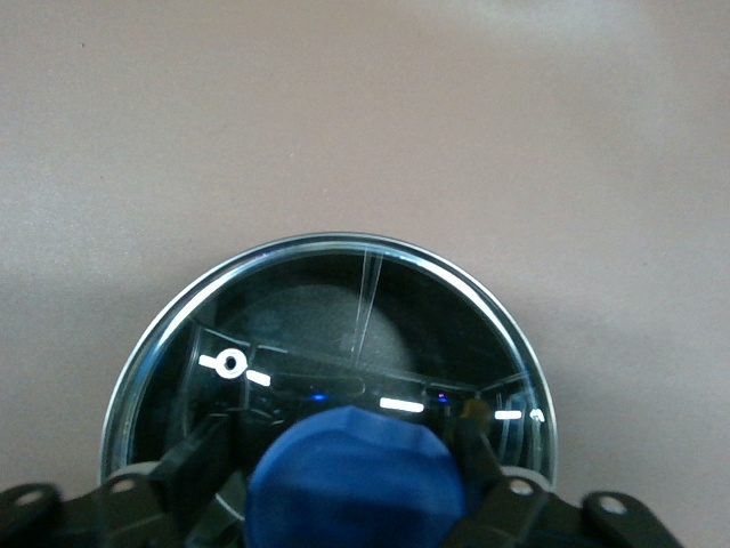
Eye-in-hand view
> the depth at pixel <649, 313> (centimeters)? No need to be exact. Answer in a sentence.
The distance between the lens and pixel <649, 313> is 29 cm.
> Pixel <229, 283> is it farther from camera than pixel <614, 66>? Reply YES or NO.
NO
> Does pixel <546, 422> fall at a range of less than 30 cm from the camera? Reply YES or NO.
YES
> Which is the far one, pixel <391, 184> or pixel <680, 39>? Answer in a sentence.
Of pixel <391, 184> and pixel <680, 39>, the camera is farther from pixel <680, 39>.
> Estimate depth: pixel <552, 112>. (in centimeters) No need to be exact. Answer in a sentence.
In this image, the depth of pixel <552, 112> is roughly 29 cm.
